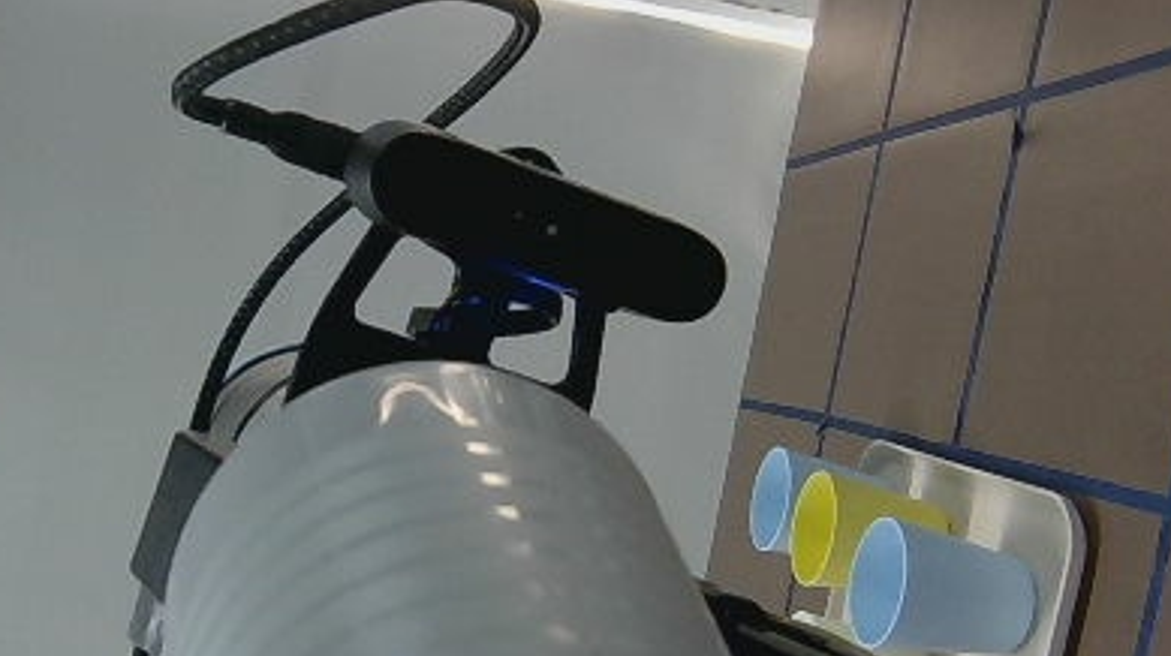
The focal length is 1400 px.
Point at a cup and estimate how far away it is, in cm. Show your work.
Pixel: (922, 591)
Edge pixels: (850, 579), (1033, 594)
Apparent span = √((1033 − 850)² + (594 − 579)²) = 184 px
Actual span ≈ 10.0 cm
Distance = focal length × actual span / apparent span = 1400 × 10.0 / 184 = 76.1 cm
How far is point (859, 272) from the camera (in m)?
1.152
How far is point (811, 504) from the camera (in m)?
0.941
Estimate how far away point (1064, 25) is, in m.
0.883
